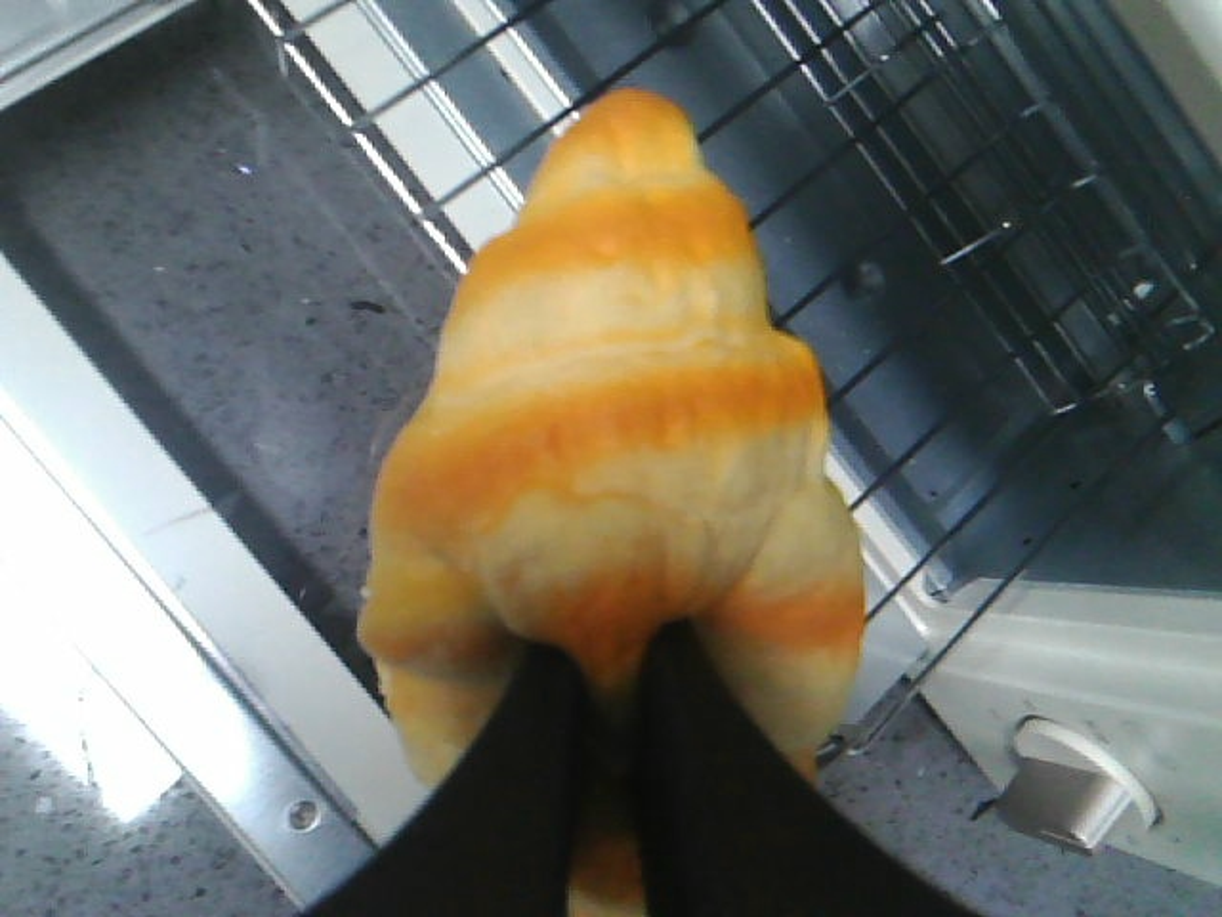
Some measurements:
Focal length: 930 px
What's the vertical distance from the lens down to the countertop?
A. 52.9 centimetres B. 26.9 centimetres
B. 26.9 centimetres
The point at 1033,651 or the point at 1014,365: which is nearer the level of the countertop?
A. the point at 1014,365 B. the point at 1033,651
A. the point at 1014,365
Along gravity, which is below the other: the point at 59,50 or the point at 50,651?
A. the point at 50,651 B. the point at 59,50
A. the point at 50,651
